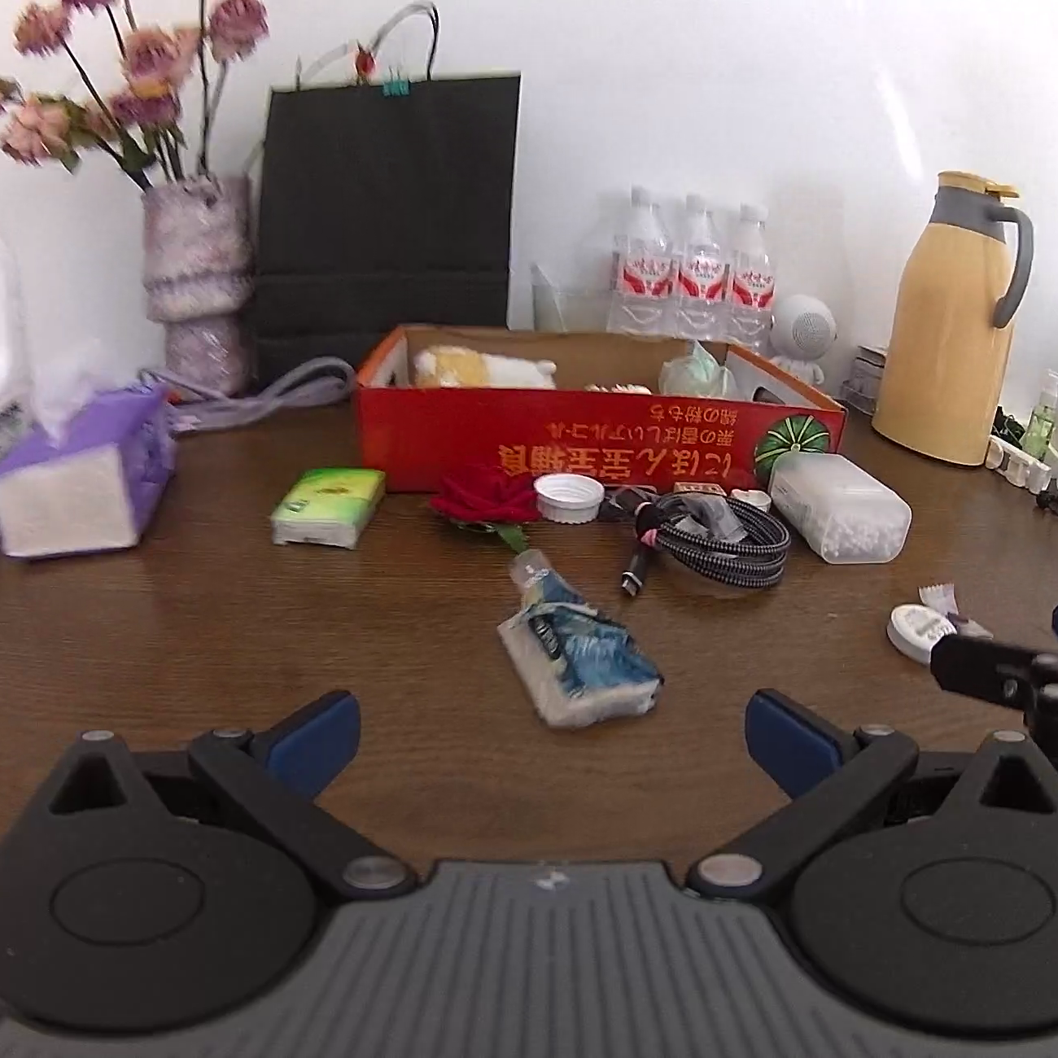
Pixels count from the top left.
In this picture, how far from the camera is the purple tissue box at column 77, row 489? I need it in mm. about 264 millimeters
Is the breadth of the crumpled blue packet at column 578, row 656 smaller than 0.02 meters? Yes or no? no
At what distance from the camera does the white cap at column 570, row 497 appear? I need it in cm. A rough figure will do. about 35 centimeters
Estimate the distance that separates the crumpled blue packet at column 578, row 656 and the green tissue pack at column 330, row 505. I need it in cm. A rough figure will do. about 17 centimeters
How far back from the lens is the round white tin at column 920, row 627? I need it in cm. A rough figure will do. about 26 centimeters
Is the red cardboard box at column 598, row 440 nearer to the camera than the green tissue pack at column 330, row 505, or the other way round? the green tissue pack
